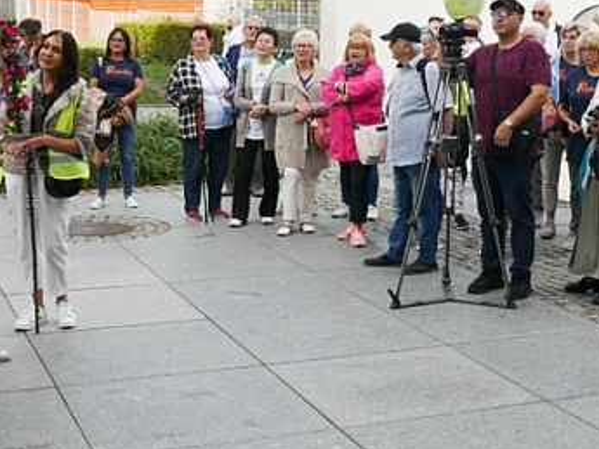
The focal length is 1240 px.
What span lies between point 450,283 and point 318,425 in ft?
11.1

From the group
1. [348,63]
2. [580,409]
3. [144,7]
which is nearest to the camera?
[580,409]

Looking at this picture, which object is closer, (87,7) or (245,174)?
(245,174)

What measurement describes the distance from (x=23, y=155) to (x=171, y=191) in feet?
20.8

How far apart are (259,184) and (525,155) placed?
4313 millimetres

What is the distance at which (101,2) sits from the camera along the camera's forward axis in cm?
4328

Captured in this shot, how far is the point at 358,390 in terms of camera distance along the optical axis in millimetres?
6425

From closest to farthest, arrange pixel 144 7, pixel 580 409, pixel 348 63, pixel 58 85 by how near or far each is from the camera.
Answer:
1. pixel 580 409
2. pixel 58 85
3. pixel 348 63
4. pixel 144 7

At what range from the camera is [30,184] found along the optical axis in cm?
753

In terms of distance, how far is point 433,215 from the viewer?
9.40 meters

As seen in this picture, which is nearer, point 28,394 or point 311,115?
point 28,394

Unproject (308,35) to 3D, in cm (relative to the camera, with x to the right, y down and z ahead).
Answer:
(8, -170, 1115)

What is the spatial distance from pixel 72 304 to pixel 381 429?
3301 mm

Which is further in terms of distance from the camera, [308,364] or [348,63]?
[348,63]

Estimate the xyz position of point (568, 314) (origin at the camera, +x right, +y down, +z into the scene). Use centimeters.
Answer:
(178, 60, 815)

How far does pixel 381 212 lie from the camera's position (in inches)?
482

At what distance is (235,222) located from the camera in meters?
11.5

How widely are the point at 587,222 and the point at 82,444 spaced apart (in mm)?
4238

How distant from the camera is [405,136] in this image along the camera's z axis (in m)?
9.65

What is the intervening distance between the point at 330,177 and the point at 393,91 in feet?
17.5

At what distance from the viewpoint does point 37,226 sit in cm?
769

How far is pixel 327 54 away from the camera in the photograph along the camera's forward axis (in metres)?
13.3

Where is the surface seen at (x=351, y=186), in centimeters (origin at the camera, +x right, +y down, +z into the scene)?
(45, -33, 1072)
